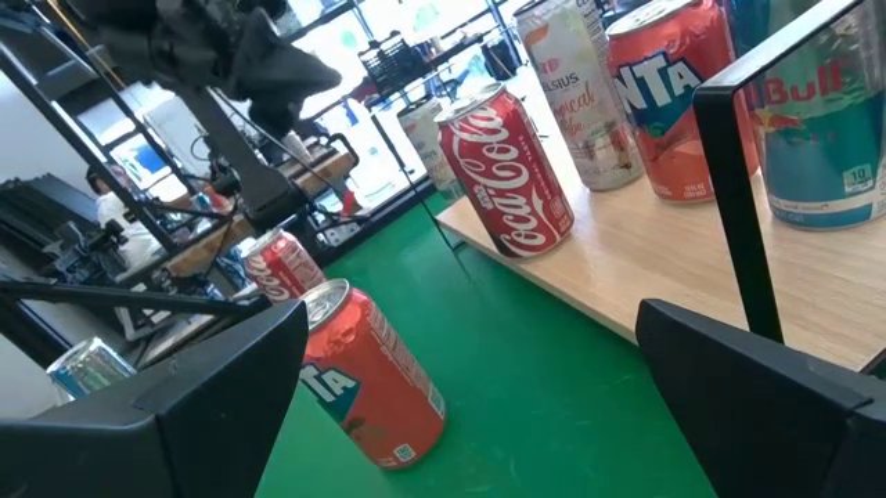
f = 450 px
### Give me the side offset to the blue Red Bull can at (817,96), measured from the fingertips. Give it in mm.
right 153

### From fingertips to the white can at (561,32), what's the distance (mm)? Digits only.
268

### Based on the hand-eye camera, up or down to aim at the blue Red Bull can at (817,96)?
up

### What's the z-distance of the red Coca-Cola can at (284,271) from the camera (mm)? Digits only.
478

### Robot, how far forward along the approach axis is the blue Red Bull can at (817,96) from your fingertips (mm)? Digits only.
108

### State whether the red Coca-Cola can at (284,271) appears left or right of the gripper.
left

